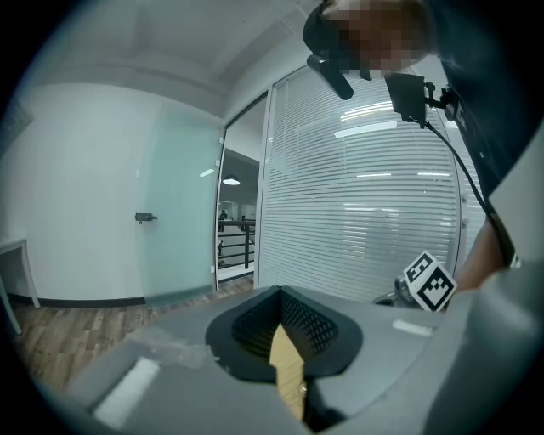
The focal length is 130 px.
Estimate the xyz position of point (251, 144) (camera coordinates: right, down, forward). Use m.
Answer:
(-0.430, -1.331, 2.103)

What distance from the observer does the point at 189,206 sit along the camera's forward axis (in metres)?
1.308

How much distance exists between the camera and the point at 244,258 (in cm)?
228.9

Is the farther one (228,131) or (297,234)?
(228,131)

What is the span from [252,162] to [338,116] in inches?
77.56

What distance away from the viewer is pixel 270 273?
850mm

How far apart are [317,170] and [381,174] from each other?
326 millimetres

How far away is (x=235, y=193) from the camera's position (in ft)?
7.767

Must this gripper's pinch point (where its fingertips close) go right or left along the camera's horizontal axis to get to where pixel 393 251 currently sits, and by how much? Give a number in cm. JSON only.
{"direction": "right", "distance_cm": 49.8}

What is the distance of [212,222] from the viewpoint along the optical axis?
5.001 ft

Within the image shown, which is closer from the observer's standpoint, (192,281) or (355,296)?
(355,296)

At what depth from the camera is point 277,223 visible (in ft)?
2.717

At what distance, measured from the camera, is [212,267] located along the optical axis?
152.3 cm

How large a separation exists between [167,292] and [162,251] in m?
0.499

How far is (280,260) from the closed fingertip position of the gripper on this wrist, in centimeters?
72.9

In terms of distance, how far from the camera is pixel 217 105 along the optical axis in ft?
4.578

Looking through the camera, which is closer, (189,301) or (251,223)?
(189,301)

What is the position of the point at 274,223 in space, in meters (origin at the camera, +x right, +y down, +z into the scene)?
(-0.006, 0.035, 0.844)

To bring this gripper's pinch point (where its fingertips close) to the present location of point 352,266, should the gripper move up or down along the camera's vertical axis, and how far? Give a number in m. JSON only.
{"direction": "down", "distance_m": 0.177}

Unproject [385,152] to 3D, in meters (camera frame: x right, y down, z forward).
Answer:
(0.504, -0.303, 0.440)

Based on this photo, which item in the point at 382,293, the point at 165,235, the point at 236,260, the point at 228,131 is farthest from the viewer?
the point at 236,260

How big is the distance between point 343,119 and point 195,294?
2.204m

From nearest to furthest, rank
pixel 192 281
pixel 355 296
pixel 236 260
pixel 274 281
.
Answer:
1. pixel 355 296
2. pixel 274 281
3. pixel 192 281
4. pixel 236 260

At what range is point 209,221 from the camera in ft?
4.910

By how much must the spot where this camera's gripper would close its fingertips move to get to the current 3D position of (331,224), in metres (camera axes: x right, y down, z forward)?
(0.280, -0.022, 0.507)

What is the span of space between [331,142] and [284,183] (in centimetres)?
36.9

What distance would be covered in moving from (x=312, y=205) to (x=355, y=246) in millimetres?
308
